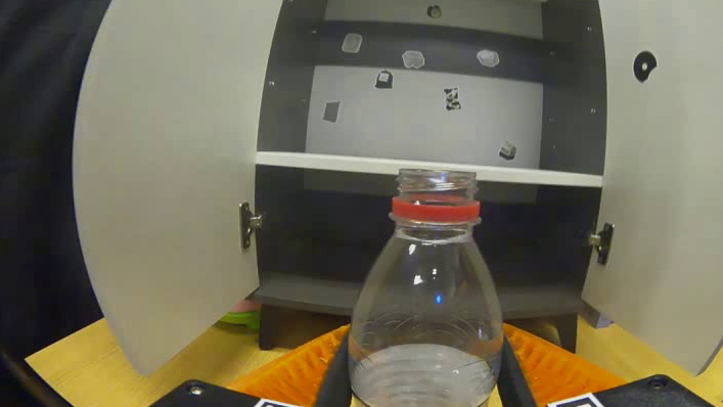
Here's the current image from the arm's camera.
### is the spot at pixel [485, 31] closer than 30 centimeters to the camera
No

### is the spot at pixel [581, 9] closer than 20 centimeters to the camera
No

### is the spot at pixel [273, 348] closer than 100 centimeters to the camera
Yes

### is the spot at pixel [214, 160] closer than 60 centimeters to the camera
Yes

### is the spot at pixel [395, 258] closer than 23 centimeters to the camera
Yes

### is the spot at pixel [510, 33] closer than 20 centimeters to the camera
No

